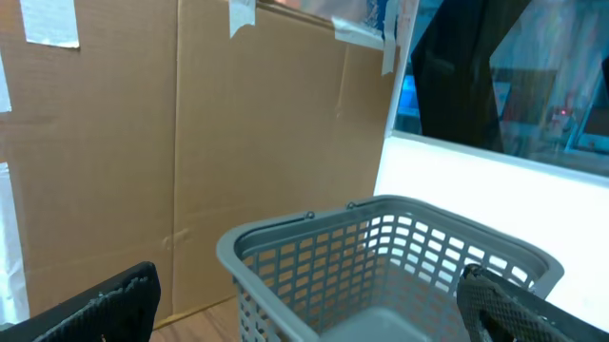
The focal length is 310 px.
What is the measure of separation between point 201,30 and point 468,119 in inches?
25.07

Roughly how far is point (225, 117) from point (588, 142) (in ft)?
2.289

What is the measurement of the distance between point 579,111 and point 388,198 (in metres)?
0.414

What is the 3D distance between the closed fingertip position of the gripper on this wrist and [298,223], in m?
0.371

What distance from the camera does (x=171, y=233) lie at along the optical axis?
53.7 cm

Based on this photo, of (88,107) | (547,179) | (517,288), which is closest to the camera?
(517,288)

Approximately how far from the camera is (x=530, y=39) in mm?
647

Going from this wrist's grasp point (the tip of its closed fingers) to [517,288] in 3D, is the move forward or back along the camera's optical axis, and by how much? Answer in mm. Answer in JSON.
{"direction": "back", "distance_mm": 20}

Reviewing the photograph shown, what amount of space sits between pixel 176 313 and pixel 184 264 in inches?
4.28

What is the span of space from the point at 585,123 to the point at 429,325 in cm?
49.8

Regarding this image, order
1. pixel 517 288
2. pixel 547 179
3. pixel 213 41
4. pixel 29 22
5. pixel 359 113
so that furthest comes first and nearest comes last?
pixel 359 113
pixel 547 179
pixel 213 41
pixel 29 22
pixel 517 288

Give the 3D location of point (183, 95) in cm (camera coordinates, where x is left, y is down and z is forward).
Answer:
(19.2, -11.9, 48.0)

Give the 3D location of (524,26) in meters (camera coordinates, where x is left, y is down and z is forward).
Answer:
(-0.466, -0.311, 0.653)

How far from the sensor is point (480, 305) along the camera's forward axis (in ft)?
0.275

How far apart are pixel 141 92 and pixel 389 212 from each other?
1.569 ft

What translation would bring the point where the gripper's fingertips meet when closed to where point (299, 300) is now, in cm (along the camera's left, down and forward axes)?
(1.1, 18.0, 41.5)

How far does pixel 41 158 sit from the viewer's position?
384 millimetres

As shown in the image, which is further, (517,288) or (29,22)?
(29,22)

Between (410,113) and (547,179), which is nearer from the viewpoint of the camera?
(547,179)

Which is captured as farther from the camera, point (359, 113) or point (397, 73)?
point (397, 73)

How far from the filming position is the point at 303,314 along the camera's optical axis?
20.66 inches

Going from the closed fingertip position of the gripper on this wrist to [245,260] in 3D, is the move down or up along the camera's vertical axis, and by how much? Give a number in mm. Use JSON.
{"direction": "down", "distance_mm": 85}

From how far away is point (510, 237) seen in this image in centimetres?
48.9

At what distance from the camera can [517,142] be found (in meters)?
0.688

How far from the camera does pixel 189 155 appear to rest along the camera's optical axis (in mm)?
516

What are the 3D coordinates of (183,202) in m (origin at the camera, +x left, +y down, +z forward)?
(0.213, 0.054, 0.533)

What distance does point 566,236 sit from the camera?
609 millimetres
